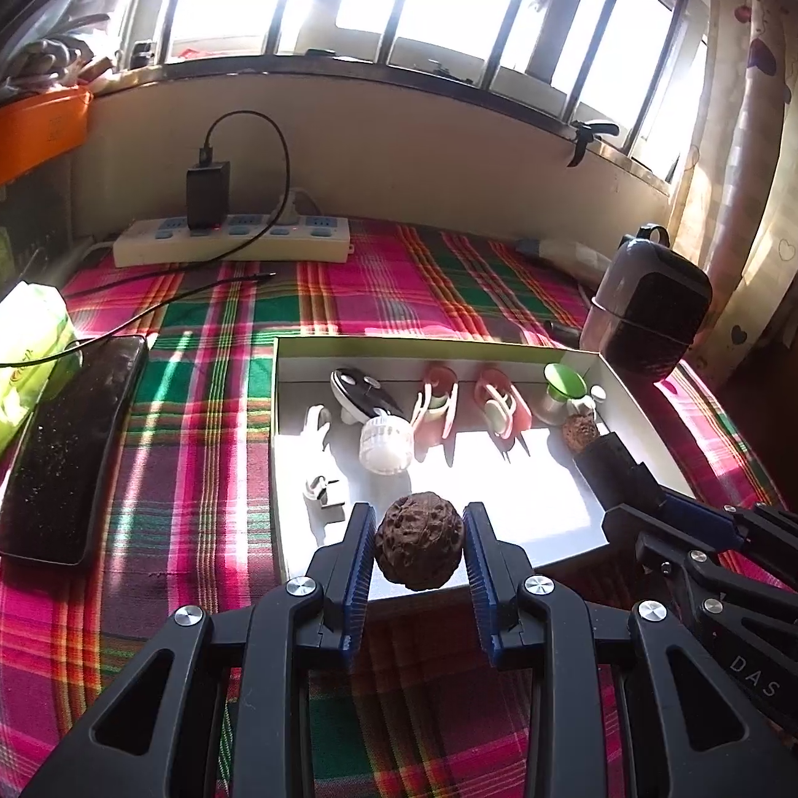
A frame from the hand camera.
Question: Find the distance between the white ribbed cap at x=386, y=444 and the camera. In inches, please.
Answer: 7 in

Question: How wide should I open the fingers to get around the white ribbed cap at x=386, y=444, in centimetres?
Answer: 3 cm

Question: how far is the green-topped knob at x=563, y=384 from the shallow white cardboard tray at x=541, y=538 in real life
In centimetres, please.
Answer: 11 cm

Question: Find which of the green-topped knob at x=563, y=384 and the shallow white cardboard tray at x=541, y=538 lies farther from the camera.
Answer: the green-topped knob

